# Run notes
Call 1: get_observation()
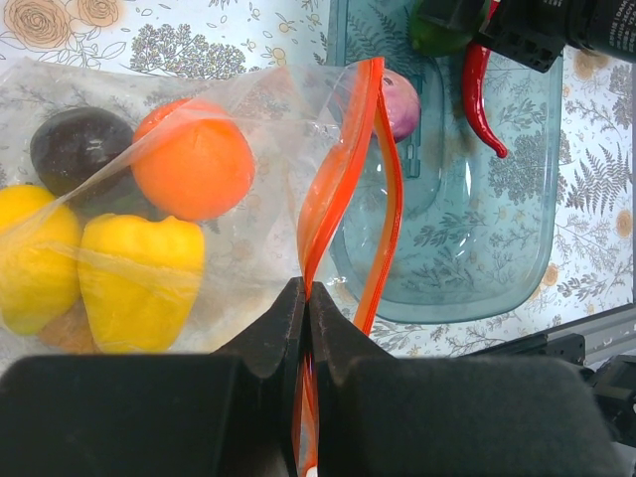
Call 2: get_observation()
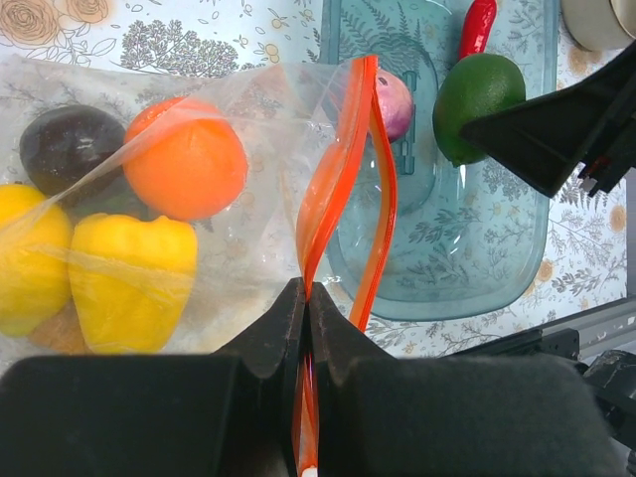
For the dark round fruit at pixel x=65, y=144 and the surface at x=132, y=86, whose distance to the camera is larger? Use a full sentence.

Looking at the dark round fruit at pixel x=65, y=144 and the surface at x=132, y=86, the one further back is the surface at x=132, y=86.

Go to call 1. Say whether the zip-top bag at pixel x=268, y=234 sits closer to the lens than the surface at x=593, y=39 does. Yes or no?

no

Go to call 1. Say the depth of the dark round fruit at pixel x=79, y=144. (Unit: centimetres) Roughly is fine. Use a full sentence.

From where the picture was taken, the dark round fruit at pixel x=79, y=144 is about 24 centimetres away.

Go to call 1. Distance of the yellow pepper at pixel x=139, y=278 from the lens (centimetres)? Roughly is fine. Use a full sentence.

The yellow pepper at pixel x=139, y=278 is at a depth of 23 centimetres.

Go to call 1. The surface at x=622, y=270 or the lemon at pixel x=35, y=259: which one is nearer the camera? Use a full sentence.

Weighing the surface at x=622, y=270 against the lemon at pixel x=35, y=259 for camera distance, the nearer is the lemon at pixel x=35, y=259.

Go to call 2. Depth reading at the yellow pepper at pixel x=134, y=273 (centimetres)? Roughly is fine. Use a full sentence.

The image puts the yellow pepper at pixel x=134, y=273 at a depth of 22 centimetres.

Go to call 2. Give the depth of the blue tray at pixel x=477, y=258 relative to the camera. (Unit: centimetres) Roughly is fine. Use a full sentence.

The blue tray at pixel x=477, y=258 is at a depth of 46 centimetres.

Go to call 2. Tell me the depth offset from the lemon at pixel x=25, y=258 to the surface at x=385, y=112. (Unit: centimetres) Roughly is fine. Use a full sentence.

How much farther the surface at x=385, y=112 is than the lemon at pixel x=25, y=258 from the camera: 10 centimetres.

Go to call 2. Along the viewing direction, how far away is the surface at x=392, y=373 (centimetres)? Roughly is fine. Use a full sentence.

From where the picture was taken, the surface at x=392, y=373 is about 3 centimetres away.

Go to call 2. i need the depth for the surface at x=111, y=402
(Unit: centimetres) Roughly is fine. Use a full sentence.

The surface at x=111, y=402 has a depth from the camera of 3 centimetres.

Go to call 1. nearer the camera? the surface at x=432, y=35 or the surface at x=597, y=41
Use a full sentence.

Comparing how far the surface at x=432, y=35 and the surface at x=597, y=41 are from the camera, the nearer is the surface at x=597, y=41.

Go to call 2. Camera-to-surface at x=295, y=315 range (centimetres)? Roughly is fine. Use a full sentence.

Seen from the camera, the surface at x=295, y=315 lies at a depth of 10 centimetres.

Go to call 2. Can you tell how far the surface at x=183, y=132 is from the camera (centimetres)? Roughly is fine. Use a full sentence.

The range from the camera to the surface at x=183, y=132 is 23 centimetres.

